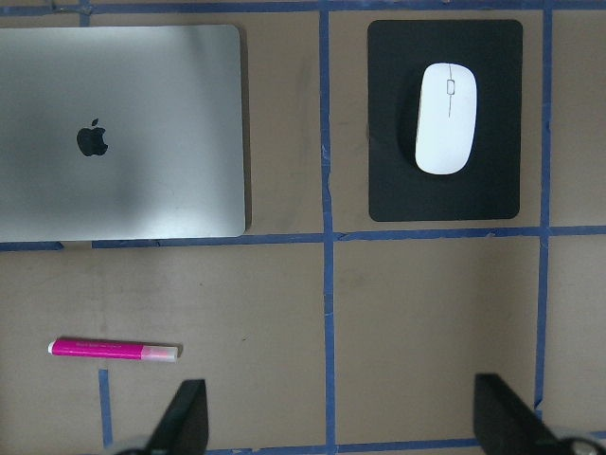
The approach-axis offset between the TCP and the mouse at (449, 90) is 303 mm.
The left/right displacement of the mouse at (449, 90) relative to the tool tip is 132 mm right.
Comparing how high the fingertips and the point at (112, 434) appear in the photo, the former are higher.
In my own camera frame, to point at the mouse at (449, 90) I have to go up.
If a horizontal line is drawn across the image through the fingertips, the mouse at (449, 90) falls above it.
